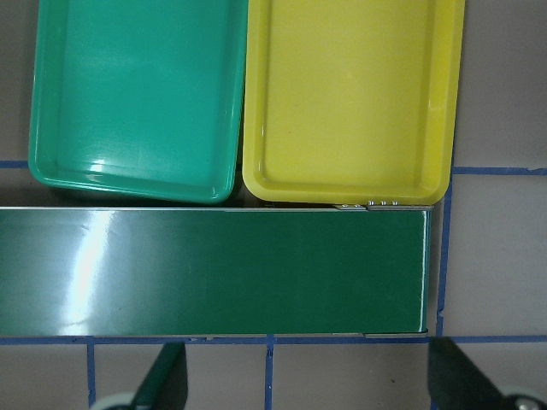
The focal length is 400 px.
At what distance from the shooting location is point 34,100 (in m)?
0.481

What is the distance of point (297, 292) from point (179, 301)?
13.9 cm

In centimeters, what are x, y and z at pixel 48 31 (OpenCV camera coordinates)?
(-27.5, -21.1, 47.8)

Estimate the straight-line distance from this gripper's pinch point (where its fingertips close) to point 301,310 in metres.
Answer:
0.322

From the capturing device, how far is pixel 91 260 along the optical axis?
0.458 m

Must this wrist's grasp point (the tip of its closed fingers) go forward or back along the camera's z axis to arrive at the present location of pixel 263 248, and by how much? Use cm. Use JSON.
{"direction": "forward", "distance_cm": 30.5}

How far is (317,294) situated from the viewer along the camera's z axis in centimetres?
47.3

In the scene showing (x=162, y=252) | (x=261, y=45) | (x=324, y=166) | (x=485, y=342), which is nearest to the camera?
(x=162, y=252)

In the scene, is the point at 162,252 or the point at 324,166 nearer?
the point at 162,252

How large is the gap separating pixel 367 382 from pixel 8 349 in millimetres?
500

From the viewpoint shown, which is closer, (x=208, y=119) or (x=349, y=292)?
(x=349, y=292)

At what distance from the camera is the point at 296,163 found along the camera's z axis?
0.525m

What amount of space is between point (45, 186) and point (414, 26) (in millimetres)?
522

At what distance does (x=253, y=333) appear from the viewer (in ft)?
1.553

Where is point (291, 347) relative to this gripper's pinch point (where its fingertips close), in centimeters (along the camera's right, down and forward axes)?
(1.0, 14.1, 39.4)

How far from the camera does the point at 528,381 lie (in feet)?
1.895

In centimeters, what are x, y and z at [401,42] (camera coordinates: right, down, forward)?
(16.3, -21.1, 51.5)

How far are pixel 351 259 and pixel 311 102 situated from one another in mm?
208

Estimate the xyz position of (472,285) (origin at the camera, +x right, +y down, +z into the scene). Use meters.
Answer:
(0.276, 0.113, 0.557)

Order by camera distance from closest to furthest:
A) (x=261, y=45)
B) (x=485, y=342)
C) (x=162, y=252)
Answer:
(x=162, y=252) < (x=261, y=45) < (x=485, y=342)

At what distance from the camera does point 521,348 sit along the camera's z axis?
57.1 cm

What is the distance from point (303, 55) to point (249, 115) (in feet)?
0.358

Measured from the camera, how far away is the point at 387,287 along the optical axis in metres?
0.477

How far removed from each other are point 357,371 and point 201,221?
1.033ft

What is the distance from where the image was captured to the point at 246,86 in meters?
0.485

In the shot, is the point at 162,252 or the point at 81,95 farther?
the point at 81,95

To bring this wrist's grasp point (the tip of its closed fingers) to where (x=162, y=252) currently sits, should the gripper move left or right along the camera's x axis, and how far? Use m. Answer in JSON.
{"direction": "left", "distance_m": 0.142}
